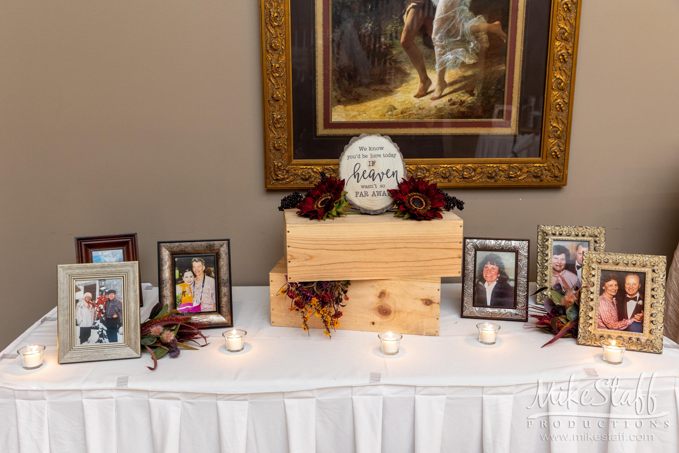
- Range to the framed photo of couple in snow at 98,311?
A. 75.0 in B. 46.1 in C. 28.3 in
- B.
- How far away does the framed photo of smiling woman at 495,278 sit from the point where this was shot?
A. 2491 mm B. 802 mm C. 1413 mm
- C.
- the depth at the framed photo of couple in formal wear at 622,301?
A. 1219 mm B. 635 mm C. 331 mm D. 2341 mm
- A.
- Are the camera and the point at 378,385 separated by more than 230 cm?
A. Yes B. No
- B.
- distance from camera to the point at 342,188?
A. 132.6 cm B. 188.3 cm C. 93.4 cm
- A.
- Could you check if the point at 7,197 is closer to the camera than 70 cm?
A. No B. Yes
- A.
